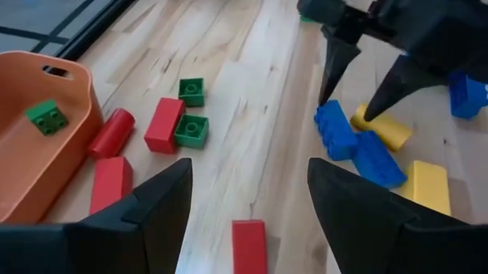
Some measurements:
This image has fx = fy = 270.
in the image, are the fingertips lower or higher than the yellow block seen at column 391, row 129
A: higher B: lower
B

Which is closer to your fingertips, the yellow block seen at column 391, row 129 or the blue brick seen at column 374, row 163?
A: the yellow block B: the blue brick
B

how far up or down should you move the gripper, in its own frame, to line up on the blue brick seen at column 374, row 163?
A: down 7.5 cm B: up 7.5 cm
A

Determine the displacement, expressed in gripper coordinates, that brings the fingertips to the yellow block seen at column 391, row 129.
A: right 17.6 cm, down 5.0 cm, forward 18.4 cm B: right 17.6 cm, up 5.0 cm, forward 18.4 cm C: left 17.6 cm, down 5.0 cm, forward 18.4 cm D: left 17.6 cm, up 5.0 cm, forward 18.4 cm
A

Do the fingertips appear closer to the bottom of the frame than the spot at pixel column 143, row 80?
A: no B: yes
B

